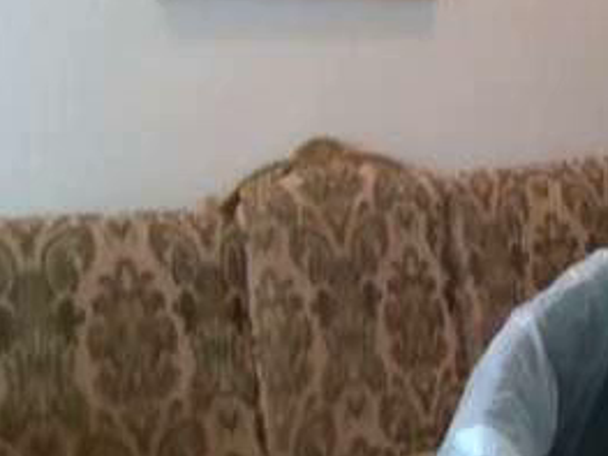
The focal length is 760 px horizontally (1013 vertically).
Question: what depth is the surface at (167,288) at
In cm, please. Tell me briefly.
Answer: Looks like 175 cm.

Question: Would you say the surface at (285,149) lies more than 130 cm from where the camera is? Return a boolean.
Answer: True

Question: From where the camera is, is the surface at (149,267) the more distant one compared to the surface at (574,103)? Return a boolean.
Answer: False

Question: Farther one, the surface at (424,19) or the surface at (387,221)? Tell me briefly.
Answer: The surface at (424,19).

